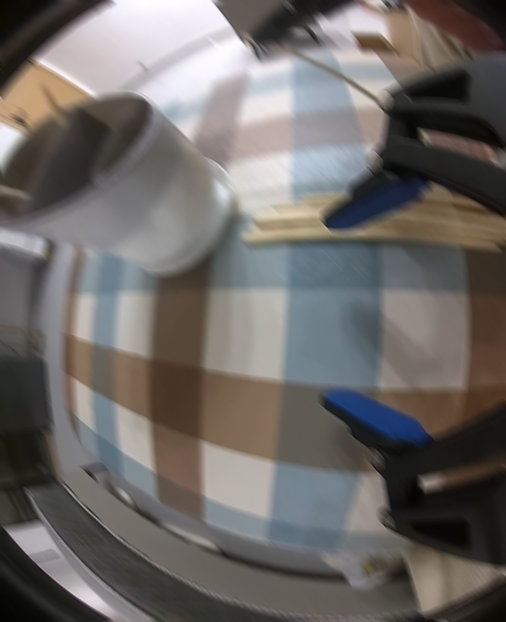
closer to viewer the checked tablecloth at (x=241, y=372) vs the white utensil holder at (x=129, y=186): The white utensil holder.
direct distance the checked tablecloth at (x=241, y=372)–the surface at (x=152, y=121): 17.7cm.
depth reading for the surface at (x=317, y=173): 16.5cm.
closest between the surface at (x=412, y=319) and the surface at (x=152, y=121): The surface at (x=152, y=121).
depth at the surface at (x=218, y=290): 18.3cm.
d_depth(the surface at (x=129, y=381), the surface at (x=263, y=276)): 4.1cm.
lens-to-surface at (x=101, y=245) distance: 12.4cm.
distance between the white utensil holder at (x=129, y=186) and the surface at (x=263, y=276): 10.9cm.
